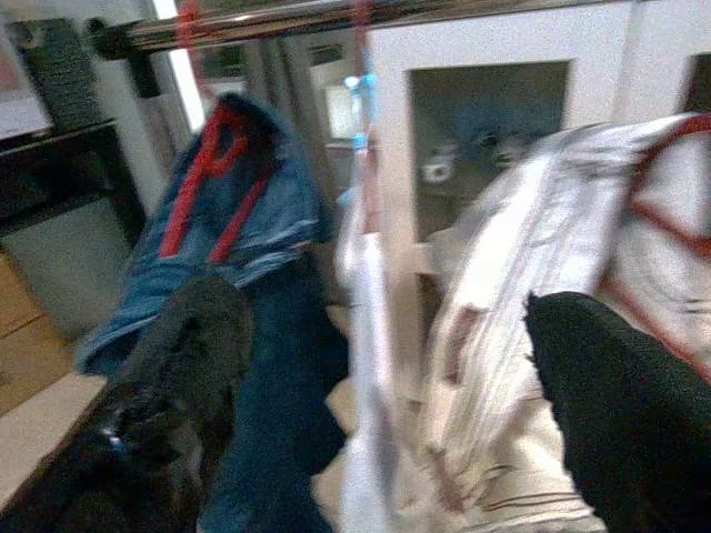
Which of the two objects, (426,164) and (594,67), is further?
(426,164)

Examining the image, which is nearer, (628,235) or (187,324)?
(187,324)

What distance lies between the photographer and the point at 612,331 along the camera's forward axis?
76mm

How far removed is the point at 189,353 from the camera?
0.07 m

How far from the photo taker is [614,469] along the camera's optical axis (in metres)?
0.07

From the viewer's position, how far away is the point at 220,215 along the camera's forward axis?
38.1 cm

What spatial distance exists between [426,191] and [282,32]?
1.849ft

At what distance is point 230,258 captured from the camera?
0.35 meters

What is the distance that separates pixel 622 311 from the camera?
9.93 inches

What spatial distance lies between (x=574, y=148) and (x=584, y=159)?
0.01m

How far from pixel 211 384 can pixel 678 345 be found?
24.6 centimetres

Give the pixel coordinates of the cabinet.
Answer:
[489,110]

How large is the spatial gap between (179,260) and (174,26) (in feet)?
0.58

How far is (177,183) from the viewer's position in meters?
0.38

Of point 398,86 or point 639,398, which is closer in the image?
point 639,398

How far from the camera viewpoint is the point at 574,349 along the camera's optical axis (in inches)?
3.28

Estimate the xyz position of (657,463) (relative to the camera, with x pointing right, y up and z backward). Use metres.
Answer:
(0.043, -0.029, -0.064)

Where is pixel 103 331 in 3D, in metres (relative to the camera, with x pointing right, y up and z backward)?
(-0.176, -0.048, -0.312)
